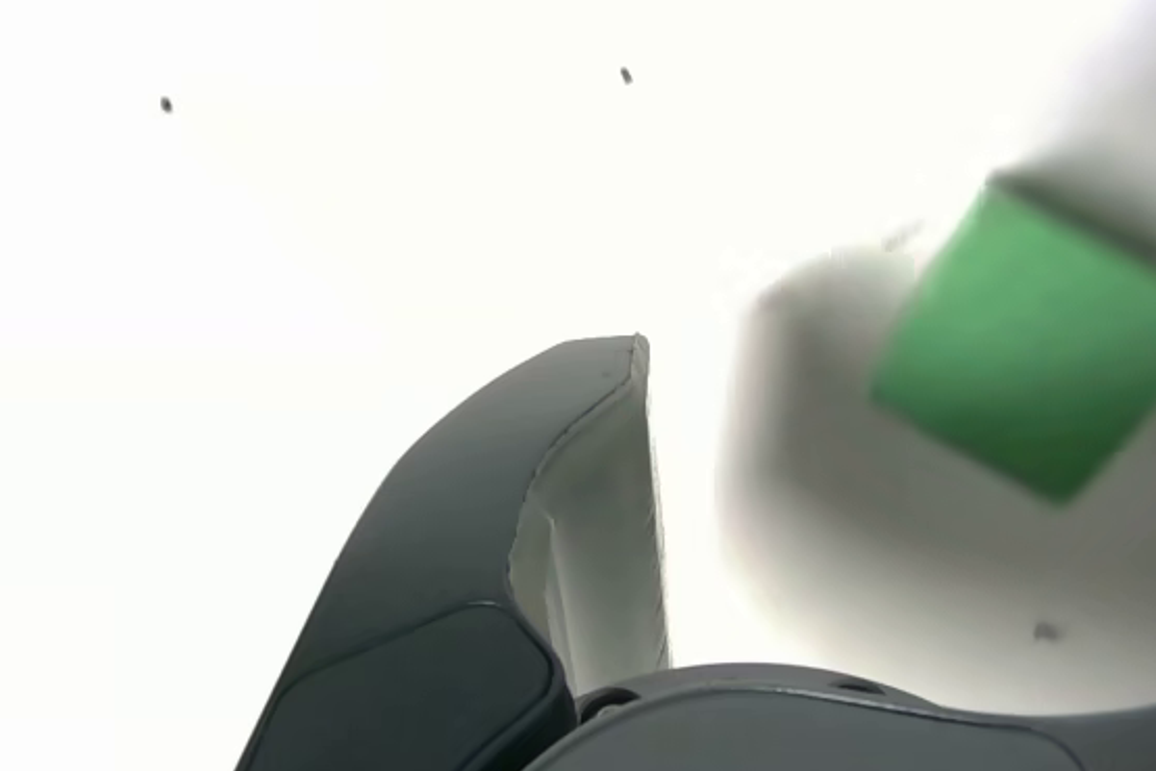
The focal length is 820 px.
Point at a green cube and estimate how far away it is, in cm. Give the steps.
Pixel: (1038, 340)
Opposite edges: (921, 279), (1146, 415)
Size in pixels = √((1146 − 921)² + (415 − 279)²) = 263 px
Actual size ≈ 4.2 cm
Depth = focal length × actual size / size in pixels = 820 × 4.2 / 263 = 13.1 cm
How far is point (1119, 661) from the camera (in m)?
0.185
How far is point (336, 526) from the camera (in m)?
0.265
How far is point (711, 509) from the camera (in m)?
0.211
